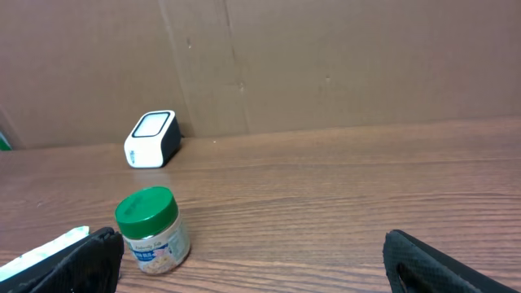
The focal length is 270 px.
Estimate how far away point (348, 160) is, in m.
0.474
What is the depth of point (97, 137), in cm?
77.2
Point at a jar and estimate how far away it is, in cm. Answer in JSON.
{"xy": [149, 220], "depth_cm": 27.9}
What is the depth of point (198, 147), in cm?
62.7
